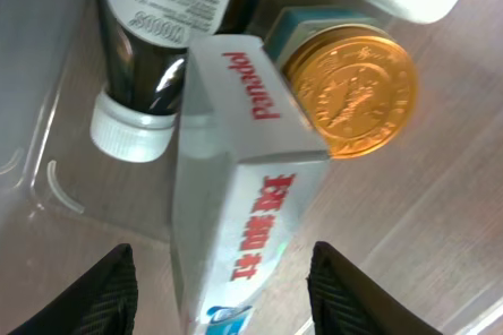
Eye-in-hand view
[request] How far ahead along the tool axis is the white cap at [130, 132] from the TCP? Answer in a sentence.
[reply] Projected onto the approach axis, the distance from the fingertips to the white cap at [130, 132] comes to 1.7 inches.
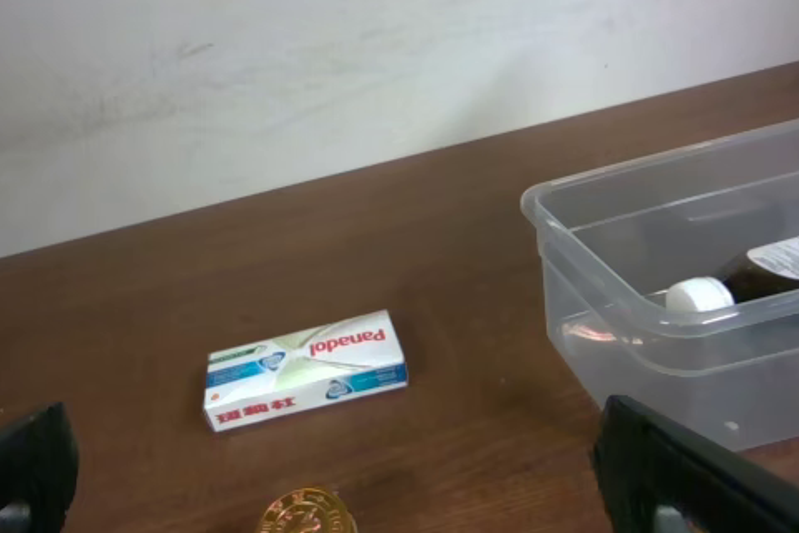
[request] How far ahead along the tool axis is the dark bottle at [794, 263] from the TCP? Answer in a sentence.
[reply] Projected onto the approach axis, the distance from the fingertips to the dark bottle at [794, 263] comes to 7.6 inches.
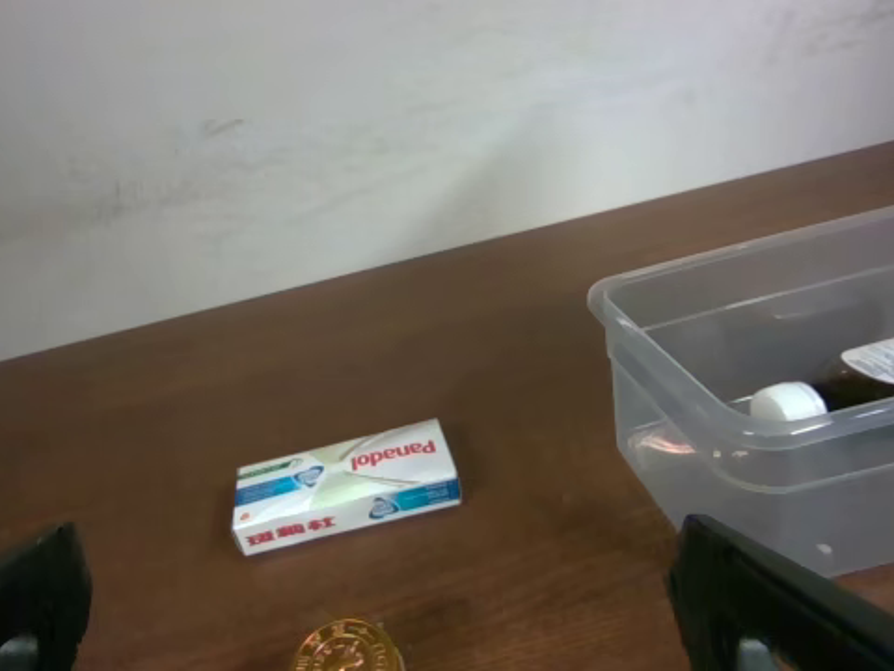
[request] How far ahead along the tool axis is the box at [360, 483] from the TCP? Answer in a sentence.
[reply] Projected onto the approach axis, the distance from the fingertips to the box at [360, 483] comes to 7.4 inches.
